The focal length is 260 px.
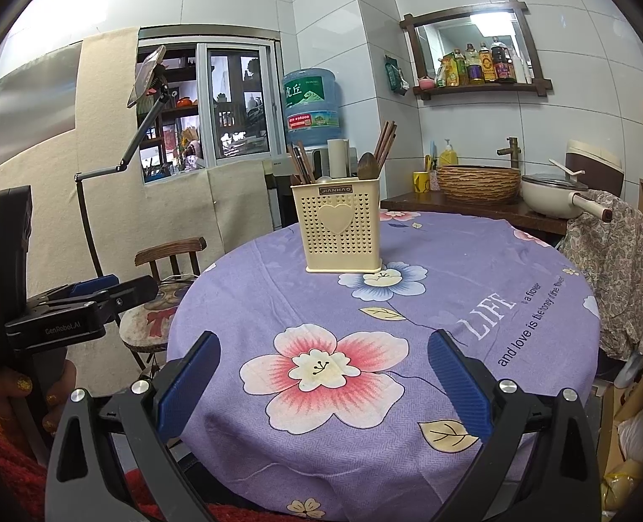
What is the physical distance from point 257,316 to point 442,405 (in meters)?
0.26

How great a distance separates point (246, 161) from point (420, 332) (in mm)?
1183

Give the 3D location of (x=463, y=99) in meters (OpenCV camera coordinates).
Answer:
(0.742, -0.841, 1.002)

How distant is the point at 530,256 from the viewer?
0.38 m

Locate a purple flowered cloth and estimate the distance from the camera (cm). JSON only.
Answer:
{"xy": [449, 280], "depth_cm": 36.0}

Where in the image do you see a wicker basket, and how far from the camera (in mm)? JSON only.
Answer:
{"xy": [479, 182], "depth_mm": 781}

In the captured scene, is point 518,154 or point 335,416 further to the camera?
point 518,154

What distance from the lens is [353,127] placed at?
114.0 cm

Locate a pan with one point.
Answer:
[554,194]

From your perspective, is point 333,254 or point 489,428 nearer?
point 489,428

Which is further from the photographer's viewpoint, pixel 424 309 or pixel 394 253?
pixel 394 253

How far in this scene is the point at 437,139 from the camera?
3.969ft

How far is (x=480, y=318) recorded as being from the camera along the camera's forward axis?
259 mm

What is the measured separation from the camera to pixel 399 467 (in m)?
0.13

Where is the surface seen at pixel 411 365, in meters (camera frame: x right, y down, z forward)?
(0.085, 0.100, 0.221)

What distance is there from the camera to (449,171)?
0.87 meters

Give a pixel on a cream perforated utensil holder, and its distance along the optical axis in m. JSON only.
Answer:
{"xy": [342, 228], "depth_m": 0.416}

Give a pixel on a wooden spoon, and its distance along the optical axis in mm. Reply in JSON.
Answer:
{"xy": [366, 166], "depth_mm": 394}

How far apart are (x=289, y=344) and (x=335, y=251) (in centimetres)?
20.0

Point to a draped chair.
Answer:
(613, 255)

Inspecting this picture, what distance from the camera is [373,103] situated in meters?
1.00

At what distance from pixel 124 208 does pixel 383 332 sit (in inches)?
43.11

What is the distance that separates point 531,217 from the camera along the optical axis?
2.113 feet
